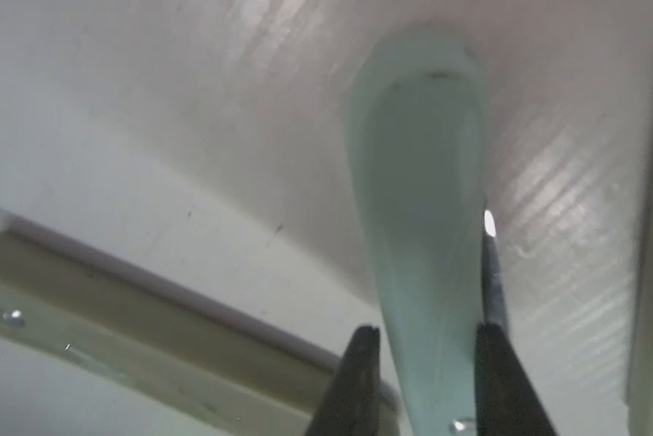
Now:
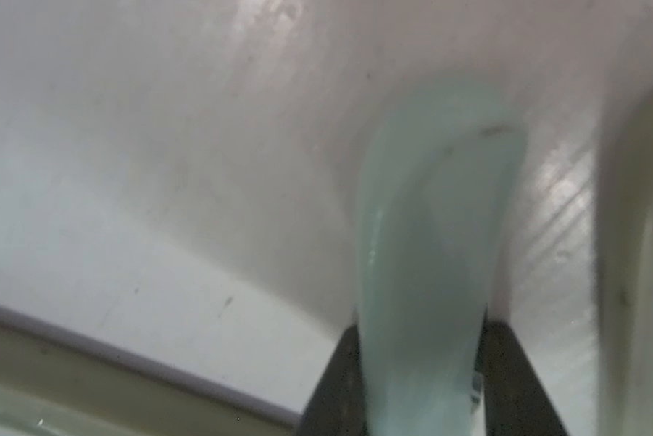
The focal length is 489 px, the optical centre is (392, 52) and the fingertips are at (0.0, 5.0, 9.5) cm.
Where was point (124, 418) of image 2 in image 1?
[165, 347]
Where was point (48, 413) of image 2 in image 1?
[89, 338]
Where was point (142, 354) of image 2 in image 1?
[185, 285]
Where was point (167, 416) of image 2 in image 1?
[207, 347]
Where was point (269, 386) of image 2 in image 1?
[306, 324]
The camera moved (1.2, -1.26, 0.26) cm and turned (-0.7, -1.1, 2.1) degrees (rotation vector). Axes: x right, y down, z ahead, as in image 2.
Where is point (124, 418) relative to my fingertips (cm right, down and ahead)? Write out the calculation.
In image 1: (165, 347)
Lens distortion: small
With the camera's turn undone = (165, 347) rotated by (0.7, 1.1, -2.1) degrees = (189, 344)
Shift in y = 344 − 418 = -74 px
Pixels from centre = 344 − 52 = 292 px
Depth = (focal length × move down − pixels from centre × move ahead) / shift = (489 × (-1.26) − 292 × 0.26) / (-74) = (-616.14 − 75.92) / (-74) = -692.06 / (-74) = 9.4 cm
Right of the camera ≈ -5.2 cm
Down from the camera ≈ 6.6 cm
From the fingertips = (right, down, depth) − fingertips = (-5.2, 6.6, 9.4) − (0.0, 5.0, 9.5) = (-5.2, 1.6, -0.1) cm
Would closing now pinch that exact spot? no
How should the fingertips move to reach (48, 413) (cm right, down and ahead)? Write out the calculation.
In image 1: (89, 338)
Lens distortion: small
With the camera's turn undone = (89, 338) rotated by (0.7, 1.1, -2.1) degrees = (114, 337)
Shift in y = 337 − 413 = -76 px
Pixels from centre = 337 − 52 = 285 px
Depth = (focal length × move down − pixels from centre × move ahead) / shift = (489 × (-1.26) − 285 × 0.26) / (-76) = (-616.14 − 74.1) / (-76) = -690.24 / (-76) = 9.1 cm
Right of the camera ≈ -6.5 cm
Down from the camera ≈ 6.3 cm
From the fingertips = (right, down, depth) − fingertips = (-6.5, 6.3, 9.1) − (0.0, 5.0, 9.5) = (-6.5, 1.3, -0.4) cm
Would closing now pinch that exact spot? no
